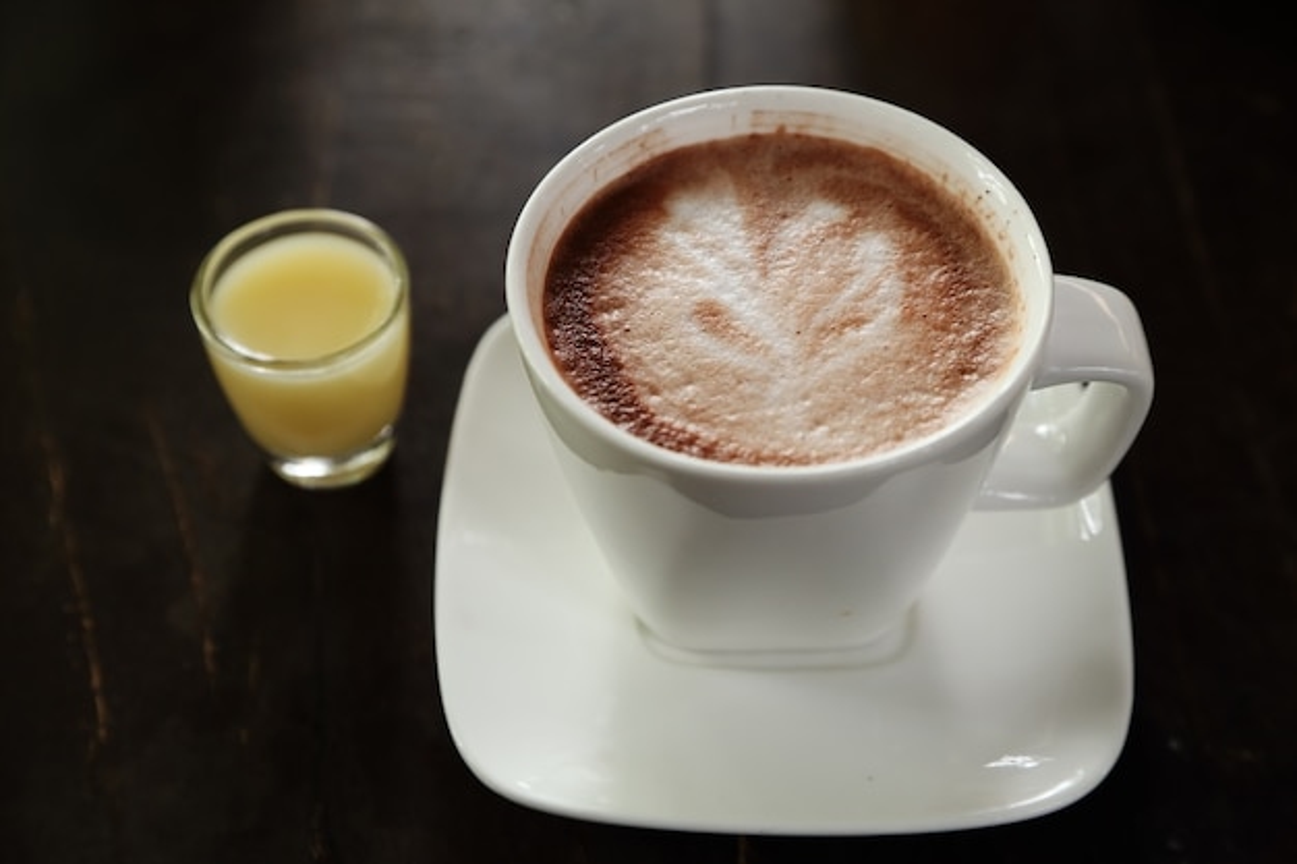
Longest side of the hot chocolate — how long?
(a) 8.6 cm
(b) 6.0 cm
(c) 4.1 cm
a
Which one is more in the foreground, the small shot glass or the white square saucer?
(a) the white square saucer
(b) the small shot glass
a
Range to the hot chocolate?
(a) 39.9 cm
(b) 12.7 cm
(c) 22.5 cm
a
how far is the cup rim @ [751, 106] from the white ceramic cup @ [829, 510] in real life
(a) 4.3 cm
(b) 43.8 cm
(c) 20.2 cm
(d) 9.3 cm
d
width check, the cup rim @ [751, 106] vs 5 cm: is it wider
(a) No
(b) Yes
b
